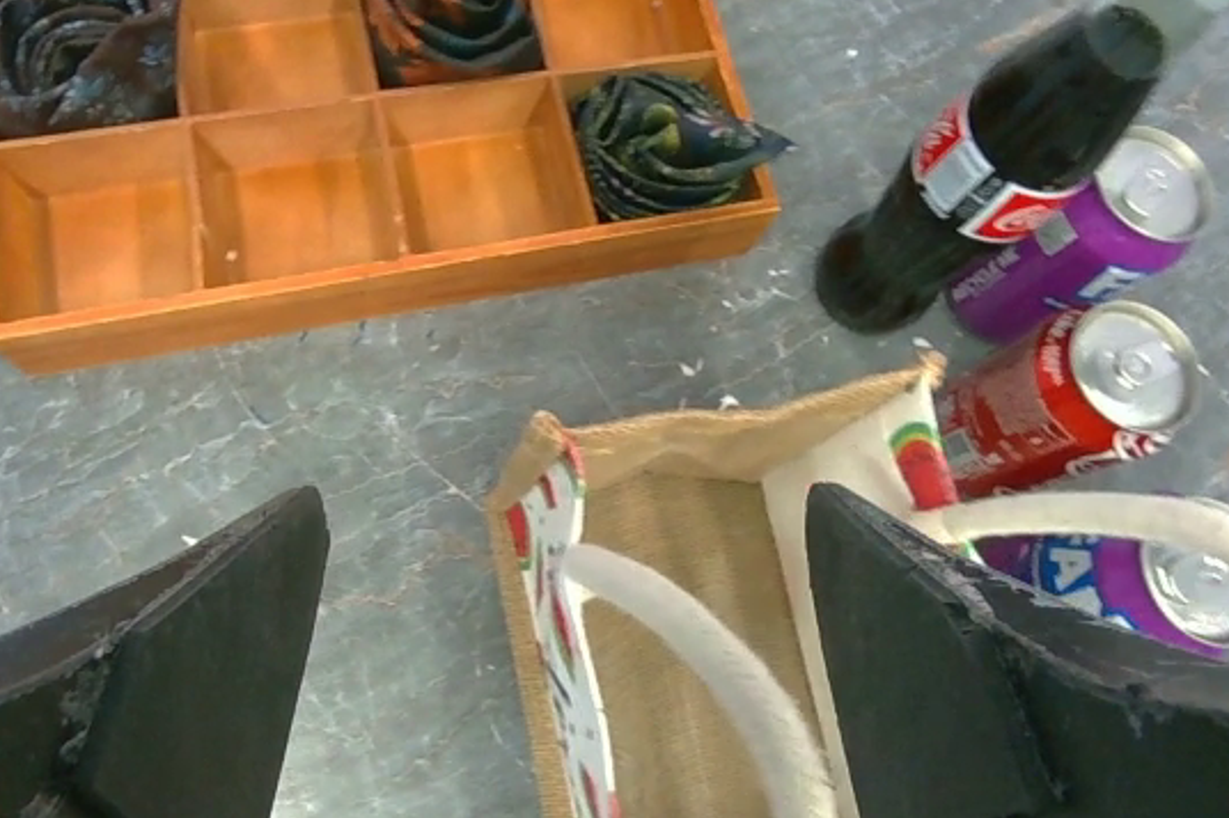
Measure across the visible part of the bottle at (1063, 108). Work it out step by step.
Physical span: about 4.8 cm
Edges: (1011, 51), (1105, 154)
Apparent span = sqrt((1105 - 1011)^2 + (154 - 51)^2) = 139 px
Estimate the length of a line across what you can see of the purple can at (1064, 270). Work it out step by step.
Physical span: about 12.0 cm
Edges: (985, 338), (1197, 157)
Apparent span = sqrt((1197 - 985)^2 + (338 - 157)^2) = 279 px
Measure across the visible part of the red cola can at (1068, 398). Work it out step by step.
Physical span: about 6.2 cm
Edges: (1047, 320), (1088, 470)
Apparent span = sqrt((1088 - 1047)^2 + (470 - 320)^2) = 156 px
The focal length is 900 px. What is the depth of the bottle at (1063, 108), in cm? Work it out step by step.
Depth = focal length * physical span / apparent span = 900 * 4.8 / 139 = 31.1 cm
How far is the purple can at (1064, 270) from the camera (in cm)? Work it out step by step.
Depth = focal length * physical span / apparent span = 900 * 12.0 / 279 = 38.7 cm
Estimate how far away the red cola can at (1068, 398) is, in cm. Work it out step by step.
Depth = focal length * physical span / apparent span = 900 * 6.2 / 156 = 35.8 cm
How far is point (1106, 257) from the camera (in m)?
0.37
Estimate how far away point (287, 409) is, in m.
0.41
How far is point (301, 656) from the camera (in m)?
0.14
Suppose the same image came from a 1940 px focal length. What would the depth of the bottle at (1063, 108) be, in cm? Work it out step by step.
Depth = focal length * physical span / apparent span = 1940 * 4.8 / 139 = 67.0 cm
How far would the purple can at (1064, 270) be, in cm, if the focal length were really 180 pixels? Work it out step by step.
Depth = focal length * physical span / apparent span = 180 * 12.0 / 279 = 7.7 cm
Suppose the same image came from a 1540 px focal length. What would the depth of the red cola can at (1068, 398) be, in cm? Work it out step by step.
Depth = focal length * physical span / apparent span = 1540 * 6.2 / 156 = 61.2 cm
